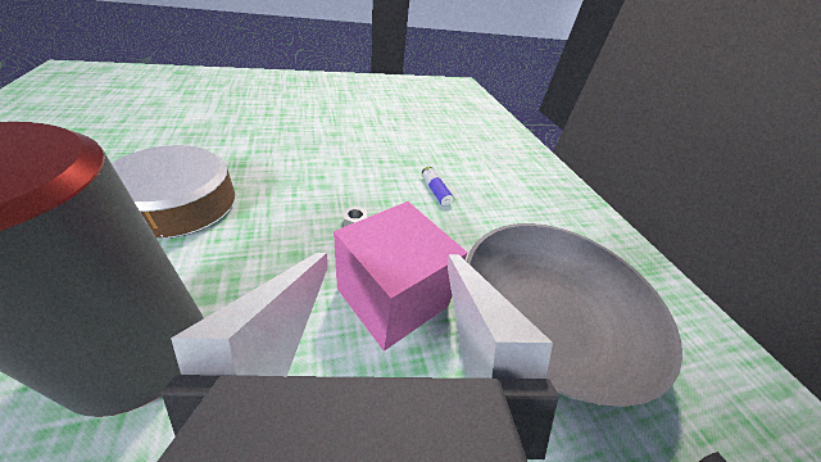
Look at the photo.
**Question:** Does the bowl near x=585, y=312 lie on the left-hand or right-hand side of the gripper?
**Answer:** The bowl? right.

**Question:** From the wrist cam's point of view, where is the can near x=177, y=188 relative to the gripper's aim, horizontally and vertically?
**Answer:** Move 15.6 cm to the left and 2.1 cm up.

**Question:** Could you tell me the side and height adjustment to line the gripper up with the battery?
**Answer:** 3.9 cm to the right and 0.6 cm up should do it.

**Question:** By how much, and which way, is the spot at pixel x=198, y=244 off to the side of the gripper?
**Answer:** Roughly 14.8 cm to the left for the spot at pixel x=198, y=244.

**Question:** How far apart sideways are the gripper tips and the nut, and in what direction?
**Answer:** 3.7 cm to the left or so.

**Question:** Work out how far the gripper fingertips are from the can near x=82, y=277.
**Answer:** About 11.3 cm.

**Question:** If the gripper moves 10 cm in the direction it points, is it still short of the battery, or not? Answer yes or no.
**Answer:** Yes.

